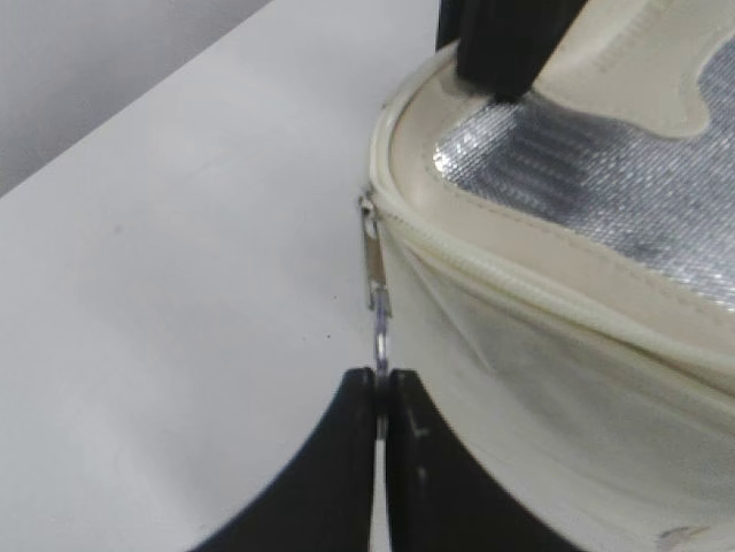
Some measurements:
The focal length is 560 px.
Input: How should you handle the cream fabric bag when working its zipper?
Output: Pull the zipper tab gently along the line of its track while keeping the soft fabric steady so it doesn't snag.
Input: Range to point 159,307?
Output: 0.306 m
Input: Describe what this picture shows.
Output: Dark gripper fingers are at the zipper pull of a cream fabric bag with a shiny silver lining, which is on a plain whitish surface.
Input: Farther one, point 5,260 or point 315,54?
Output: point 315,54
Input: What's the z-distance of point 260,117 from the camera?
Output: 0.376 m
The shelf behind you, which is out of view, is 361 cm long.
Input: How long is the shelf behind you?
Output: The shelf behind you is 361 cm long.
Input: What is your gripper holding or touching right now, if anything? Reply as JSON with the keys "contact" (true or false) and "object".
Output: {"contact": true, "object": "zipper pull"}
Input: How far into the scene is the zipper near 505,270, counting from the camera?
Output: 0.119 m
